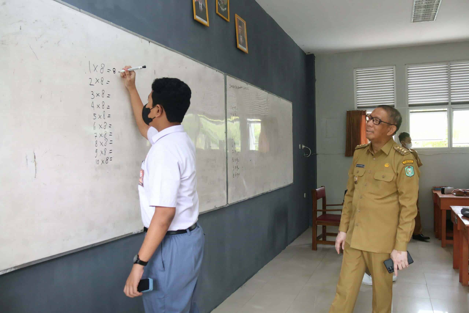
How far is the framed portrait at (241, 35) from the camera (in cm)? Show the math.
Edges: (239, 16), (242, 50)
Real size: about 32.8 cm
Apparent size = sqrt((242 - 239)^2 + (50 - 16)^2) = 34 px
Focal length: about 360 px
Distance = focal length * real size / apparent size = 360 * 32.8 / 34 = 347.3 cm
